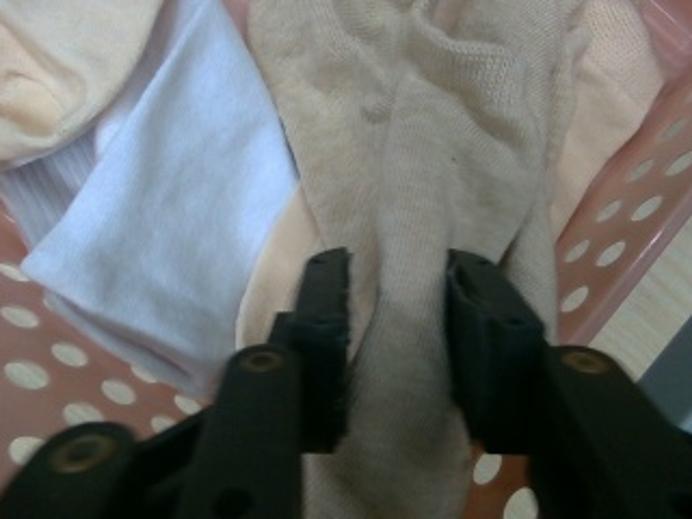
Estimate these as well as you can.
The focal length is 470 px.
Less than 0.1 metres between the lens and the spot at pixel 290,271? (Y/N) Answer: N
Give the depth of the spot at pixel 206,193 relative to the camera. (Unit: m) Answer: 0.133 metres
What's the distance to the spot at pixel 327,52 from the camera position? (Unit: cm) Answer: 13.0 centimetres
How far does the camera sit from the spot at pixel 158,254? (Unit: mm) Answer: 124 millimetres
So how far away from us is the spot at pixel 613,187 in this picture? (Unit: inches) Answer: 5.6 inches
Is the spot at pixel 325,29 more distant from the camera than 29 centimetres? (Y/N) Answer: N
